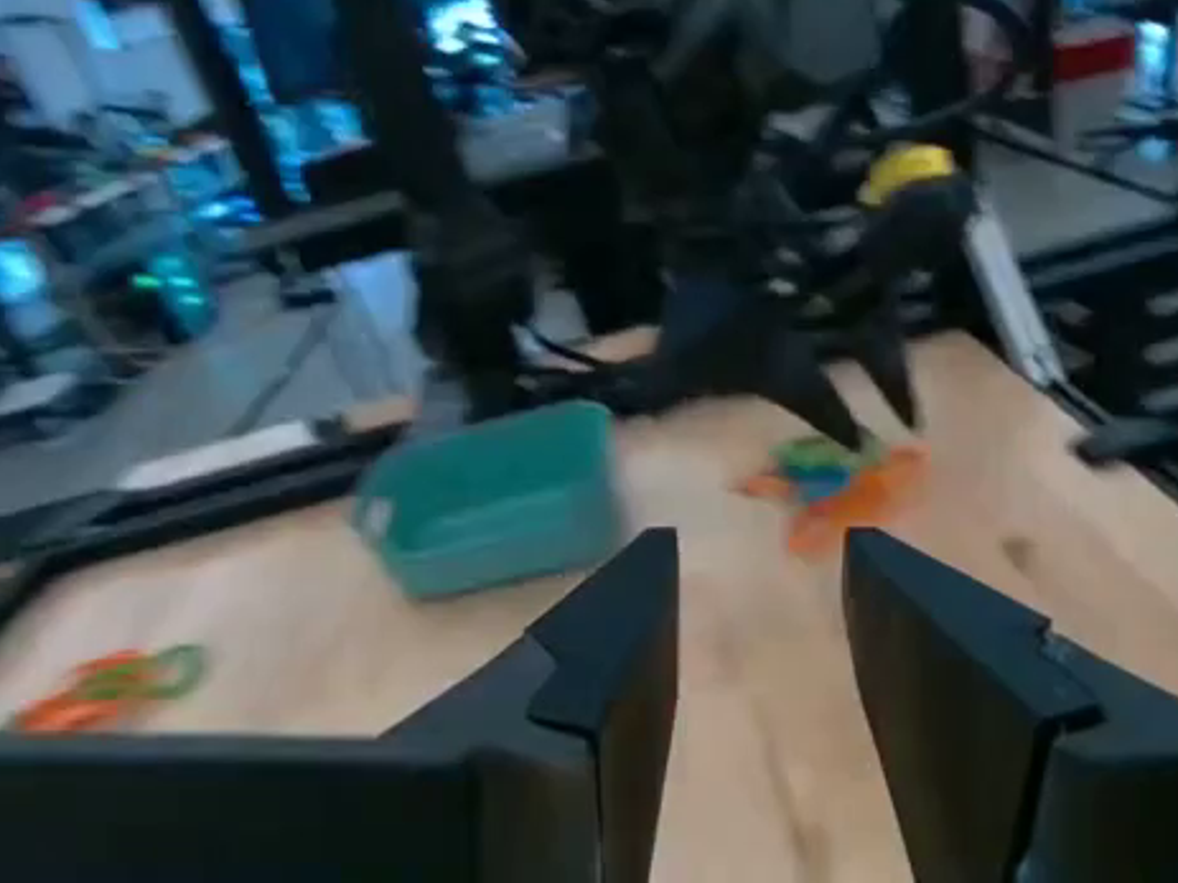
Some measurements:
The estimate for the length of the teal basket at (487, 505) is 6 inches.
